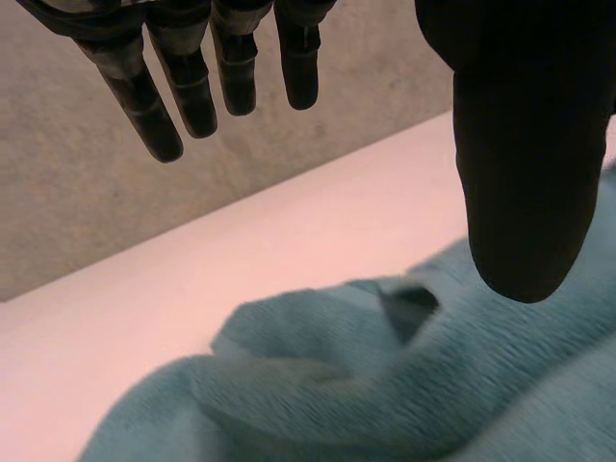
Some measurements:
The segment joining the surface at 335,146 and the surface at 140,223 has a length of 43.1 cm.
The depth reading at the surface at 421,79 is 87.6 cm.
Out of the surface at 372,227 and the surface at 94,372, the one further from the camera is the surface at 372,227.
